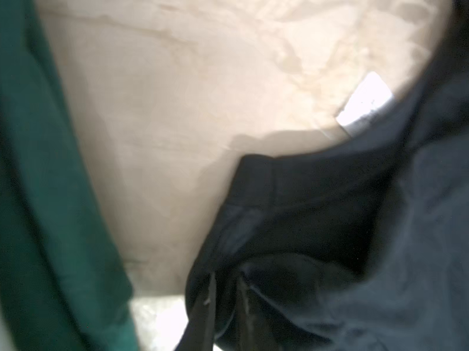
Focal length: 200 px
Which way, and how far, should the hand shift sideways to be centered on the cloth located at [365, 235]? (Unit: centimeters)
Compared with the fingertips, the cloth located at [365, 235] sits off to the side by 7.1 centimeters to the right.
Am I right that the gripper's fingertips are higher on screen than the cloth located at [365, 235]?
No.
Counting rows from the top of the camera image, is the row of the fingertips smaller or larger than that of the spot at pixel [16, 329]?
The row number is smaller for the fingertips.
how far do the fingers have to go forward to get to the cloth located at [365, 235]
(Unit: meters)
Measured along the approach axis, the fingertips are short of the cloth located at [365, 235] by 0.013 meters.
